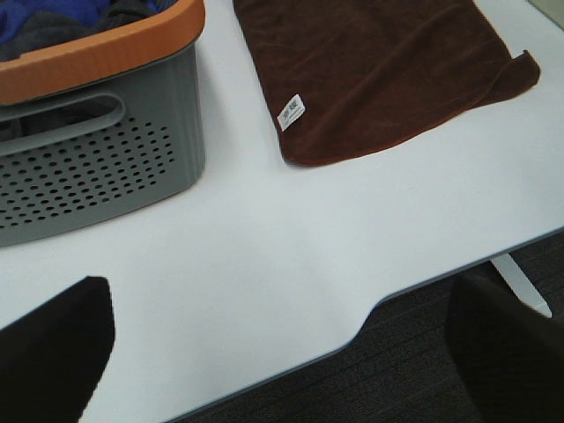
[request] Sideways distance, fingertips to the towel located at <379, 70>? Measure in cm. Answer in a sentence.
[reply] Taken left-right from the claw, the towel located at <379, 70> is located 12.3 centimeters to the right.
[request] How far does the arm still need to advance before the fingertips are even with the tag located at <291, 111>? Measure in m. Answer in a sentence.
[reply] Looking down the gripper's axis, the fingertips are behind the tag located at <291, 111> by 0.361 meters.
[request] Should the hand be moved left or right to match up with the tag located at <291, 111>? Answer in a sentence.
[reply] The side of the gripper that the tag located at <291, 111> is on is the right.
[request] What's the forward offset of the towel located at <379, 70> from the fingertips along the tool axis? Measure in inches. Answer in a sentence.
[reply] Looking down the gripper's axis, the fingertips are behind the towel located at <379, 70> by 16.9 inches.
